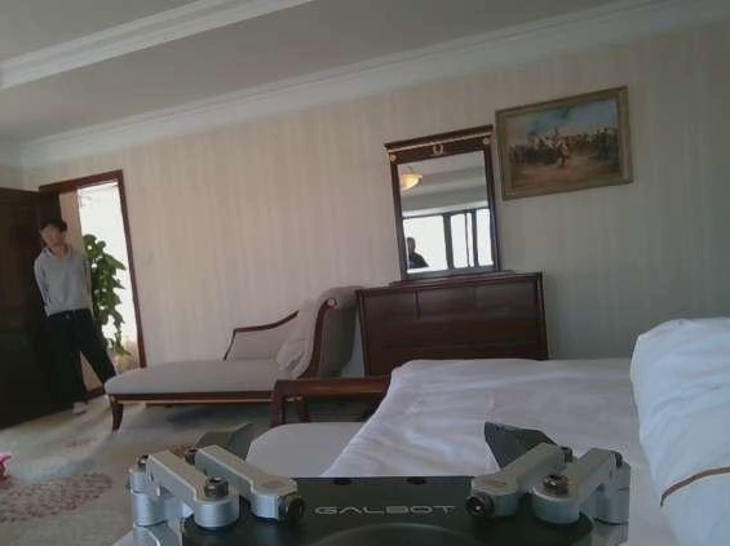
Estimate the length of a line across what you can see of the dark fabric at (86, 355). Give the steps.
Physical size: about 45.3 cm
Endpoints: (53, 359), (107, 354)
Size in pixels = sqrt((107 - 53)^2 + (359 - 354)^2) = 54 px
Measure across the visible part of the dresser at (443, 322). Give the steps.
Physical size: about 114.0 cm
Endpoints: (360, 330), (543, 314)
Size in pixels = sqrt((543 - 360)^2 + (330 - 314)^2) = 184 px
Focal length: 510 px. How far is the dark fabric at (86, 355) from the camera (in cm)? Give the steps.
Depth = focal length * physical size / size in pixels = 510 * 45.3 / 54 = 427.8 cm
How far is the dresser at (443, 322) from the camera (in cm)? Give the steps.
Depth = focal length * physical size / size in pixels = 510 * 114.0 / 184 = 316.0 cm
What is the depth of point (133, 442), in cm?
341.1
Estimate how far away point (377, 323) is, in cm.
335.0
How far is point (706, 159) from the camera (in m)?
3.116
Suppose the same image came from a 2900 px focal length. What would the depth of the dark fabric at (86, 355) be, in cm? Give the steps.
Depth = focal length * physical size / size in pixels = 2900 * 45.3 / 54 = 2432.8 cm
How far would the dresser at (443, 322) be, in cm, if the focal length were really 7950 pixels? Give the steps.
Depth = focal length * physical size / size in pixels = 7950 * 114.0 / 184 = 4925.5 cm
